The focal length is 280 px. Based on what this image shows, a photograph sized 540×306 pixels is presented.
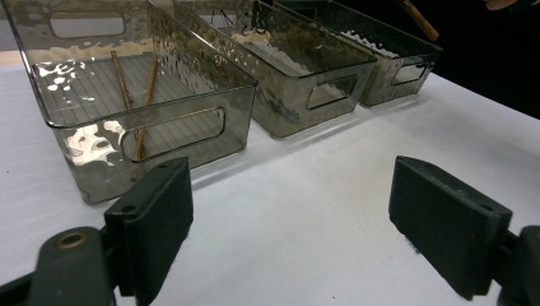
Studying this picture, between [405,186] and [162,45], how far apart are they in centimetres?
38.3

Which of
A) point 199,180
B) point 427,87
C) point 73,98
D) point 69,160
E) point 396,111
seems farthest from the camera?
point 427,87

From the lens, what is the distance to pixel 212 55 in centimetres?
28.7

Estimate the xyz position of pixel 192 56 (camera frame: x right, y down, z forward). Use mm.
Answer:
(-90, -112, 320)

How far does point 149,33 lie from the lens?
40.1 cm

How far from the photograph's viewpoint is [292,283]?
0.620ft

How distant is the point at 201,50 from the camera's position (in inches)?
11.77

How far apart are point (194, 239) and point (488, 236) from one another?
0.591 ft

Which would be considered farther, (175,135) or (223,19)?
(223,19)

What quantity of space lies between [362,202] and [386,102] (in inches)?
9.09

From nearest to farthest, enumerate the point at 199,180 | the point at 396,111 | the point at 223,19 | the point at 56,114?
the point at 199,180, the point at 56,114, the point at 396,111, the point at 223,19

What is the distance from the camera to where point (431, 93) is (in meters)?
0.49

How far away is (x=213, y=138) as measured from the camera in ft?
0.81

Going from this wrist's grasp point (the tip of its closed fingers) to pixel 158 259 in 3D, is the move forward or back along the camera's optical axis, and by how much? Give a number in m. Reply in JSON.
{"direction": "back", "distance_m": 0.042}

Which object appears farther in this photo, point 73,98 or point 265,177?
point 73,98

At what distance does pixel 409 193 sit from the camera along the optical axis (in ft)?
0.29

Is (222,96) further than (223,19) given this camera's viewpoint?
No

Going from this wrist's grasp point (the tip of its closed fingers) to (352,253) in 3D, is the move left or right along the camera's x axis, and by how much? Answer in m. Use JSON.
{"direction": "right", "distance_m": 0.055}

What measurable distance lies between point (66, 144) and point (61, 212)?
6.2cm

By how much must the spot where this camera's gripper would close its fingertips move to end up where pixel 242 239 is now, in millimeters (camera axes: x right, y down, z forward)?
(-30, 57, 96)

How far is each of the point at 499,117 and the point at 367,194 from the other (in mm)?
358

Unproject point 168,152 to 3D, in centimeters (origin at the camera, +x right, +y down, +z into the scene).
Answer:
(-8.2, -0.1, 22.3)

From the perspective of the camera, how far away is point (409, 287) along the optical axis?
0.20 meters

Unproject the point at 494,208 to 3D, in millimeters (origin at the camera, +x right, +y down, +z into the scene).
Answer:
(54, 13, 65)

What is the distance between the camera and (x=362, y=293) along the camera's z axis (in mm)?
192

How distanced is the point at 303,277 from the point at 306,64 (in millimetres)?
348

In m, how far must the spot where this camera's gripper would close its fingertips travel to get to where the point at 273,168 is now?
0.16
